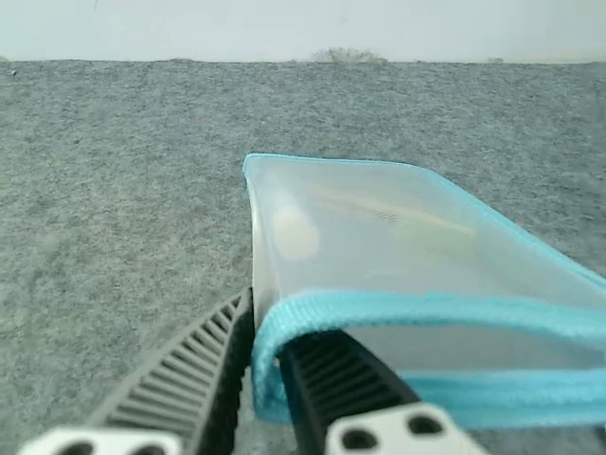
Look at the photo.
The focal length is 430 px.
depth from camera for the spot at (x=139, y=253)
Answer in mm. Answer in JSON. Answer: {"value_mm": 228}
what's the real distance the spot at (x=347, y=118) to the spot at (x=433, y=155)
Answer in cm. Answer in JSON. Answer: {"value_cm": 6.8}
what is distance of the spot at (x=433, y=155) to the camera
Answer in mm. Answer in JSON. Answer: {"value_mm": 288}
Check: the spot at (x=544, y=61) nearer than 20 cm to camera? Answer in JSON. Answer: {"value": false}
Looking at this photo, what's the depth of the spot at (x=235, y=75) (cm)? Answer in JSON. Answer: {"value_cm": 34.4}
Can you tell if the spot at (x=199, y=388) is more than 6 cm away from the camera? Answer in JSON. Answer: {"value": true}
